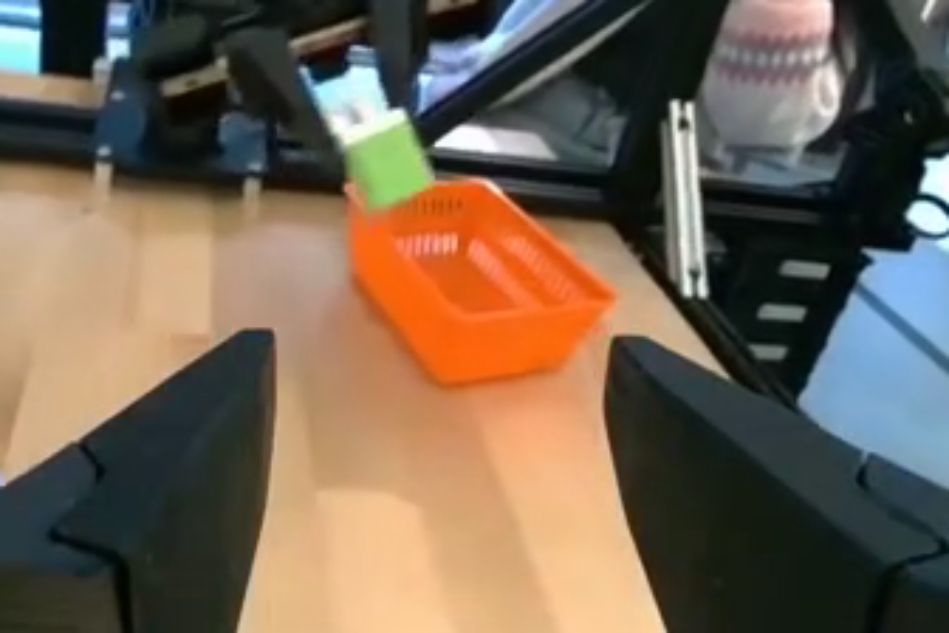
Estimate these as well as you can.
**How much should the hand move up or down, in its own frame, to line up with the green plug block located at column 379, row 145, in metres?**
0.055 down

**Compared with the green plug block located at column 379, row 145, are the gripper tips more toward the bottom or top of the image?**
bottom

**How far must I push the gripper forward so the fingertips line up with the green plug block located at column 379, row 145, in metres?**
0.294

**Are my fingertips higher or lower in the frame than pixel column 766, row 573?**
higher

